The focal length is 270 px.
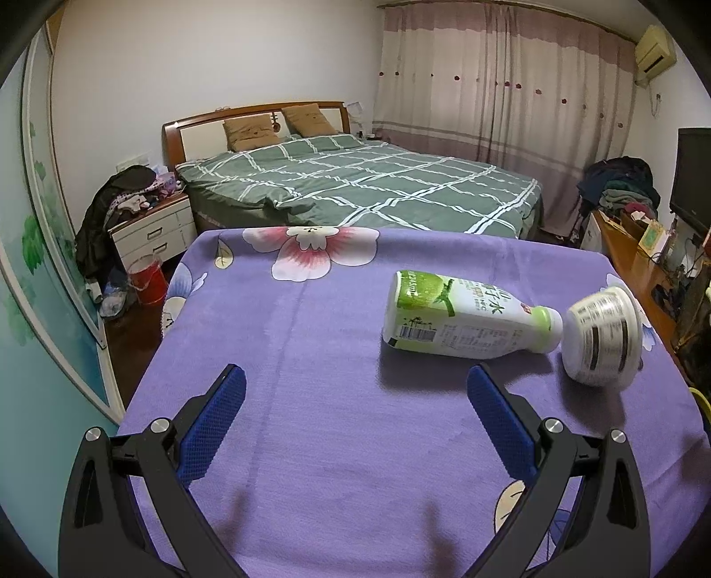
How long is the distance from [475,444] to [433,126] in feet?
10.434

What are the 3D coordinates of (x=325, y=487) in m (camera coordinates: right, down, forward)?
(-0.016, 0.108, 0.124)

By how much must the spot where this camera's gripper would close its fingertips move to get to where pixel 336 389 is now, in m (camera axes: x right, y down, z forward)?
(-0.011, 0.031, 0.048)

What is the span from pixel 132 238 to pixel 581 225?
3479 mm

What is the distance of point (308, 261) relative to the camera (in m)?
0.305

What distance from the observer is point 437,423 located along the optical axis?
0.156 meters

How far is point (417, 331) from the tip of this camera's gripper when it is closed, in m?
0.064

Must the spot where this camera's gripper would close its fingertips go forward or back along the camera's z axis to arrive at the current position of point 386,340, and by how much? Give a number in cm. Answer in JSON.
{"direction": "forward", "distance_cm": 6.2}

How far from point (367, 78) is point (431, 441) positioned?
11.581 feet

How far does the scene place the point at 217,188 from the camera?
126.9cm

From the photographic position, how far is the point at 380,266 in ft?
0.972

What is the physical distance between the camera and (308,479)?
0.418ft

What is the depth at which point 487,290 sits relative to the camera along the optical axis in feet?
0.612

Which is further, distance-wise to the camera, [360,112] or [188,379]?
[360,112]

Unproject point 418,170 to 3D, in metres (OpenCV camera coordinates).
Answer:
(0.386, -0.715, 1.459)

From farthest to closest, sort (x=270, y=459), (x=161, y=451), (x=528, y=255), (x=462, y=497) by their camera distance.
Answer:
1. (x=528, y=255)
2. (x=270, y=459)
3. (x=462, y=497)
4. (x=161, y=451)

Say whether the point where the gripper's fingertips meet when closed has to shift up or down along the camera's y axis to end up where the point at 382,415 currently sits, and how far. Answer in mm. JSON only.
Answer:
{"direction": "down", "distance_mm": 44}

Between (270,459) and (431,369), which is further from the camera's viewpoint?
(431,369)

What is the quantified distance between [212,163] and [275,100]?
0.967 meters

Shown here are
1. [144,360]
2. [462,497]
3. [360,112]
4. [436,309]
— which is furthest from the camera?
[360,112]

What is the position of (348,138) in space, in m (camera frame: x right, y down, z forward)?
(-0.041, -1.424, 2.239)

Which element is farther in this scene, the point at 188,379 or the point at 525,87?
the point at 525,87

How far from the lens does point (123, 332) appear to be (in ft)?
3.767

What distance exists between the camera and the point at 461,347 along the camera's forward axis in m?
0.181

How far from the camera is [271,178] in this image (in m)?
1.294

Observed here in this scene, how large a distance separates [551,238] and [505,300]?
277.0cm

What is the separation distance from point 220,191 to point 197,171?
505mm
